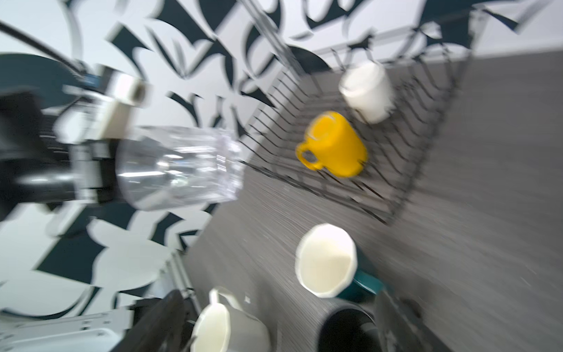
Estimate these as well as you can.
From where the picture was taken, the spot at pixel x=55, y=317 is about 61.7 cm away.
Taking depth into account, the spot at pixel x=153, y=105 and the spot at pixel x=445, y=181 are 68.3 cm apart.
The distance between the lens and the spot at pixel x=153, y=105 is 62.5 cm.
